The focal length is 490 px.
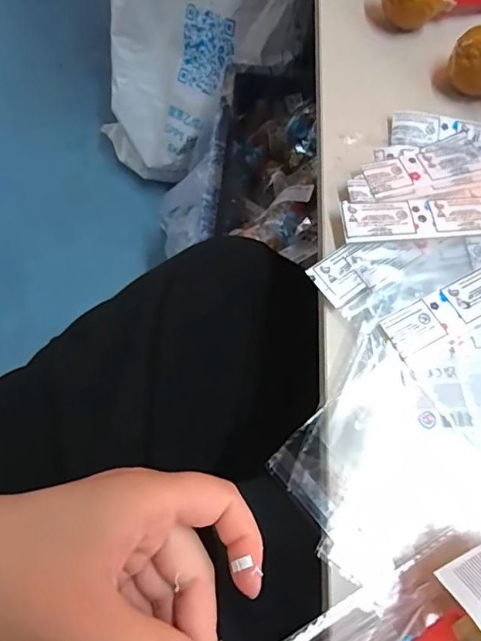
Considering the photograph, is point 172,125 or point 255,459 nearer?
point 255,459

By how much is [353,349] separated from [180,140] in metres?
0.847

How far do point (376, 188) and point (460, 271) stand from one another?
0.076m

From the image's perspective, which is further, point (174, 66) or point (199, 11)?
point (174, 66)

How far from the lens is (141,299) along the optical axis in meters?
0.421

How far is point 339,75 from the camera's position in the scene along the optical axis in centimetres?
36.7

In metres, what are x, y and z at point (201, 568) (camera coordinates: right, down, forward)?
(-0.017, 0.108, 0.214)

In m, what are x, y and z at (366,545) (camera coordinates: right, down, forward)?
(0.063, 0.113, 0.247)

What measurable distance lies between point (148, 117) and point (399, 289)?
91.7 centimetres

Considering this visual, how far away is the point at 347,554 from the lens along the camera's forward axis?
0.801ft

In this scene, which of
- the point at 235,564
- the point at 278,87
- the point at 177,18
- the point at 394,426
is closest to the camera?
the point at 235,564

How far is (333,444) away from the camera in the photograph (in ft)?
0.863

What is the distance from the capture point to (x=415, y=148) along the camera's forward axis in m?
0.339

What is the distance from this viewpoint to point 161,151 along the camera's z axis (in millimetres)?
1055

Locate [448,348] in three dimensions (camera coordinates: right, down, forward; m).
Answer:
(0.118, 0.016, 0.278)

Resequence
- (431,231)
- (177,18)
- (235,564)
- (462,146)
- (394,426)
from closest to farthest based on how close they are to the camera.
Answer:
(235,564) < (394,426) < (431,231) < (462,146) < (177,18)

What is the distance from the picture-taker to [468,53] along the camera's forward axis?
1.112ft

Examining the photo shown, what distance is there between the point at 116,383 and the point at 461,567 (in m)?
0.279

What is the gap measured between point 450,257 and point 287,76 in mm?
649

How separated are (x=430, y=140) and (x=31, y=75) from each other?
1.411 metres

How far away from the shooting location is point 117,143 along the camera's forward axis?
118.0 centimetres

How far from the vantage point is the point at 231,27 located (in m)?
0.862

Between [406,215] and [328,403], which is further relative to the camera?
[406,215]
